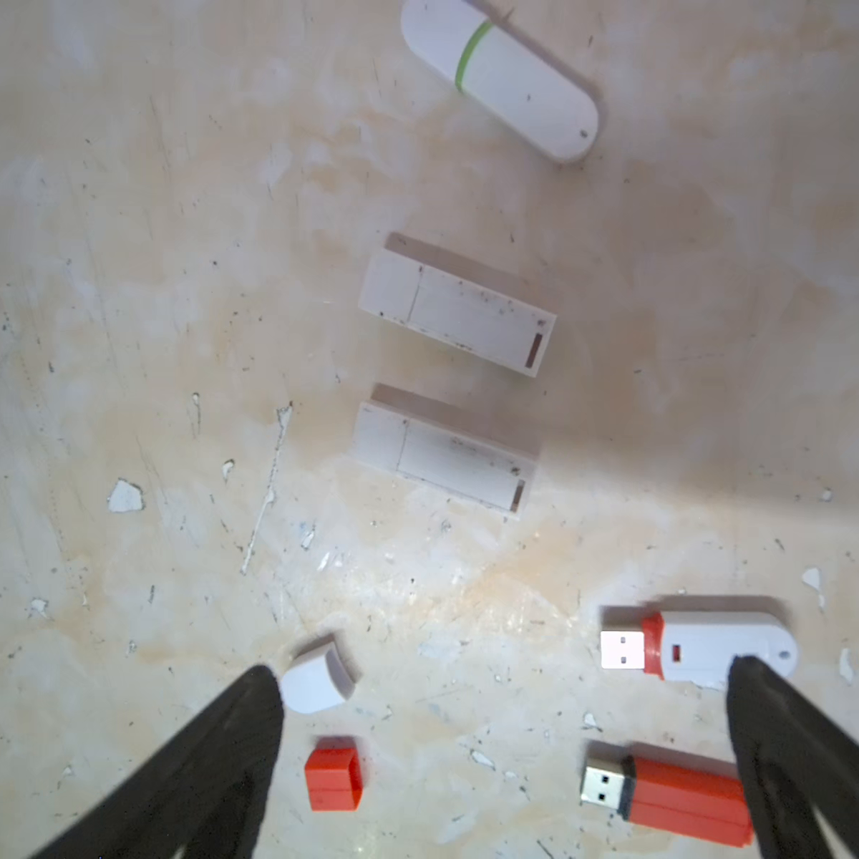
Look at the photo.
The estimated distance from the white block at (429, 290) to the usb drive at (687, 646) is 12 cm.
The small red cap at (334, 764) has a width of 2 cm.
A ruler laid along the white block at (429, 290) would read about 6 cm.
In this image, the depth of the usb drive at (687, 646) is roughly 14 cm.
